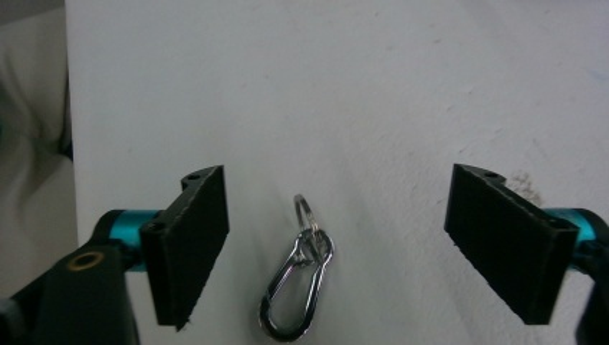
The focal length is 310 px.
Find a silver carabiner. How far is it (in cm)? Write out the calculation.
Location: (298, 292)
Opposite edges: (281, 265), (323, 278)
Size in the image = √((323 - 281)² + (278 - 265)²) = 44 px
True size ≈ 1.9 cm
Distance = focal length × true size / size in the image = 310 × 1.9 / 44 = 13.4 cm
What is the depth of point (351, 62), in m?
0.194
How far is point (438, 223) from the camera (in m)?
0.151
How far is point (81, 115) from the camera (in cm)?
17.2
